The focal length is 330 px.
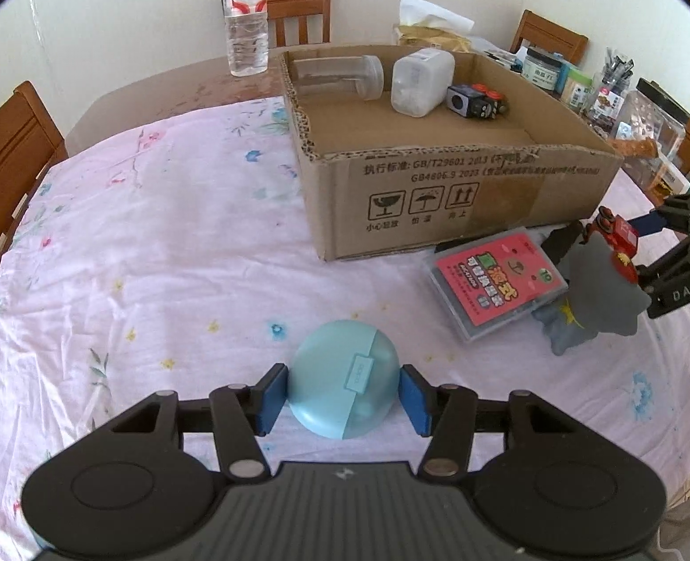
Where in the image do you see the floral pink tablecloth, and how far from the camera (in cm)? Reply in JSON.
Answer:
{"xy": [140, 243], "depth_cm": 20.7}

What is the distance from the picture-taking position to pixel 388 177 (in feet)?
0.51

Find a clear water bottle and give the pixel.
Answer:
(245, 37)

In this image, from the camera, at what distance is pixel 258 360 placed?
0.17 metres

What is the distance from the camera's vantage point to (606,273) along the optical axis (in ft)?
0.42

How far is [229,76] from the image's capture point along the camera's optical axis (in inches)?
16.57

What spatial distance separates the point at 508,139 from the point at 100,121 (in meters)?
0.56

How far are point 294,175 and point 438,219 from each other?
4.95 inches

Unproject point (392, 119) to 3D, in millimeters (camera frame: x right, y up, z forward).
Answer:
(46, 158, 294)

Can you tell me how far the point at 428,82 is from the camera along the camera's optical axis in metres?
0.27

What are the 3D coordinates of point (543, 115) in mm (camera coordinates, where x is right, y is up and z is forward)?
(199, 167, 257)

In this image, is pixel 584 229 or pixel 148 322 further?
pixel 584 229

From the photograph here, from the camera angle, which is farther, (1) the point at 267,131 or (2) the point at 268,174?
(1) the point at 267,131

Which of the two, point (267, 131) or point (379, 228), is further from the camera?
point (267, 131)

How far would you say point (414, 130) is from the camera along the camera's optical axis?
11.13 inches

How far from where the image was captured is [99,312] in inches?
6.78

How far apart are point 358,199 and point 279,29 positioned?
3.816ft

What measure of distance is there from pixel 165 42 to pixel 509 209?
4.200ft

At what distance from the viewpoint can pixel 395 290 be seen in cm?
19.4
